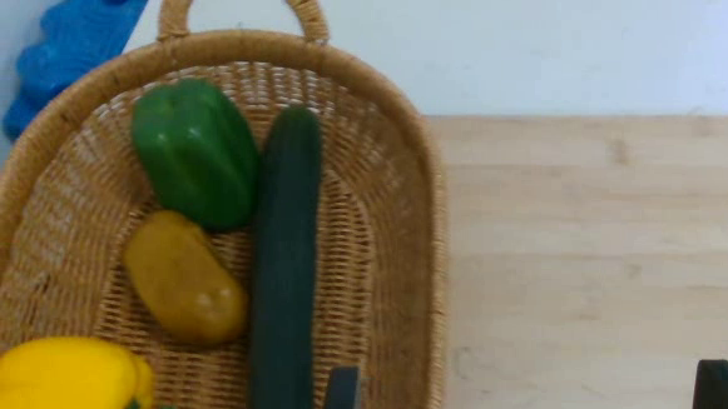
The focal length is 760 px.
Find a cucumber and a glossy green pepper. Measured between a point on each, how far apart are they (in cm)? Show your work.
Cucumber: pixel (285, 222), depth ≈ 46.0 cm
Glossy green pepper: pixel (193, 138), depth ≈ 44.4 cm
Difference across the image ≈ 6.9 cm
Depth difference = 46.0 − 44.4 = 1.6 cm
Straight-line distance = √(difference across the image² + depth difference²) = √(6.9² + 1.6²) = 7.1 cm
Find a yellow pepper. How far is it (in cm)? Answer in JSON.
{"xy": [77, 394], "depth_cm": 38.3}
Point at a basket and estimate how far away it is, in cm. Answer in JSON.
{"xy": [77, 193], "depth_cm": 50.0}
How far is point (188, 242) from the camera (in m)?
0.447
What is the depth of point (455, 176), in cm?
53.2
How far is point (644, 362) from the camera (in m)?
0.467
